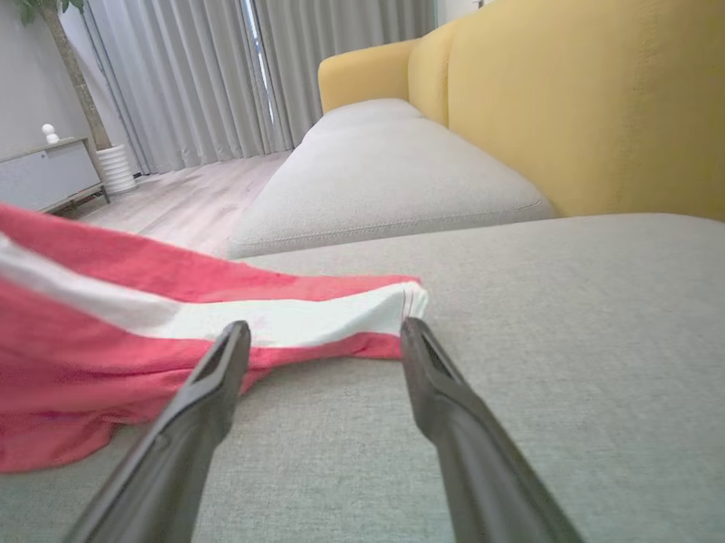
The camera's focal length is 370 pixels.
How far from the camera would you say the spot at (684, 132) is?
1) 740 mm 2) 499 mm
2)
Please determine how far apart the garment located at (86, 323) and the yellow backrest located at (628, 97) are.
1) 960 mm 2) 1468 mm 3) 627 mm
3)
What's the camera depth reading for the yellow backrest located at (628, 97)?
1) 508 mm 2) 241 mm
1)
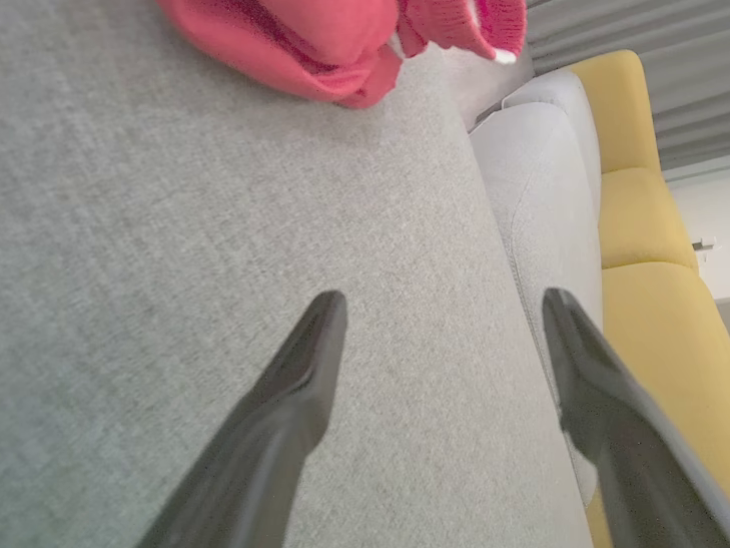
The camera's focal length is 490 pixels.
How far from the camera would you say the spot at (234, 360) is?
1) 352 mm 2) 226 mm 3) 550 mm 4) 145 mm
4)
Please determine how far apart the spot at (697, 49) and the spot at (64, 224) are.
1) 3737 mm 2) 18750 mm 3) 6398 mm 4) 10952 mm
1)
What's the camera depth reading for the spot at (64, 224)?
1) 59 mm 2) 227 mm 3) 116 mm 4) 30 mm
3)
